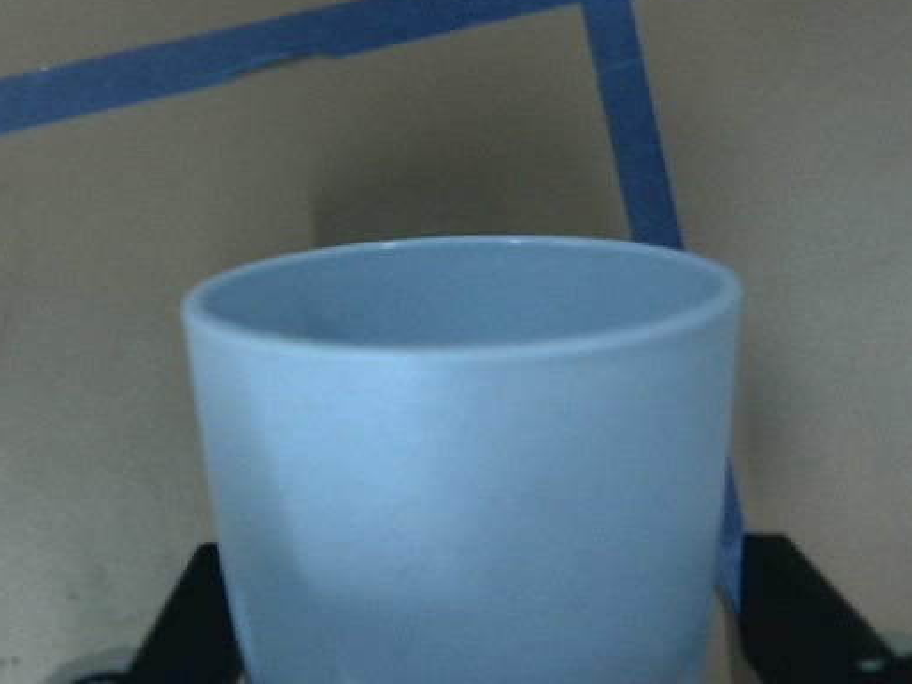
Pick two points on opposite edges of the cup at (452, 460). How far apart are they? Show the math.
True size ~ 10.9 cm
Opposite edges: (205, 460), (729, 460)
Size in pixels = 729 - 205 = 524 px
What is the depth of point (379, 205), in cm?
15.9
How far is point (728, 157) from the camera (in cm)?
16.5
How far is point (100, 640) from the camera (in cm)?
16.0
